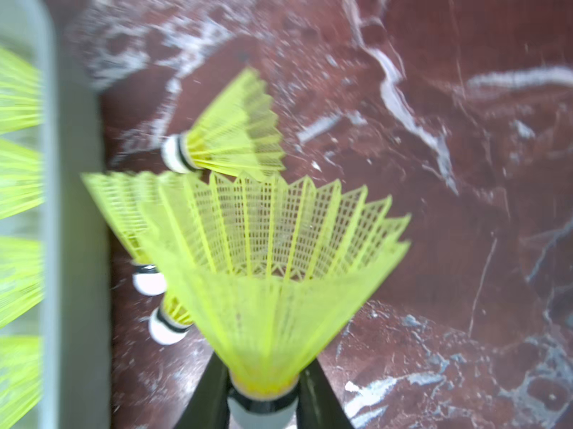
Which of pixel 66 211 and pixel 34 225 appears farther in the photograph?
pixel 34 225

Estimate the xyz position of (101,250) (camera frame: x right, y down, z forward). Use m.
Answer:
(-0.125, 0.023, 0.151)

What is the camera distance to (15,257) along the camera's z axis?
0.436 ft

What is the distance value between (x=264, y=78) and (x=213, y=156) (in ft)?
0.27

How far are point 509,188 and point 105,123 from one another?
29.7 cm

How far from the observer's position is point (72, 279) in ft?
0.39

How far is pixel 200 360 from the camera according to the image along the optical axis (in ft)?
0.53

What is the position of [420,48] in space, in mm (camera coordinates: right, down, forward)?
(96, -113, 186)

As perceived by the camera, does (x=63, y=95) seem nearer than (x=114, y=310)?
Yes

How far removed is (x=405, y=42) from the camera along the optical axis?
186mm

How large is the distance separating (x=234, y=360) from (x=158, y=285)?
10.9 centimetres

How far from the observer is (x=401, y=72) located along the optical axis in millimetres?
184

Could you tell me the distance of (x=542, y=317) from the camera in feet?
0.55

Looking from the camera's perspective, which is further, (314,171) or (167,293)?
(314,171)

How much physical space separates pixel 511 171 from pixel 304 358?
191mm

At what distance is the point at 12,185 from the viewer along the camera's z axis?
0.453 feet

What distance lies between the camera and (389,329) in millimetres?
166

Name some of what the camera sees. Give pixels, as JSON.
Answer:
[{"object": "shuttlecock", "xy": [269, 268]}]
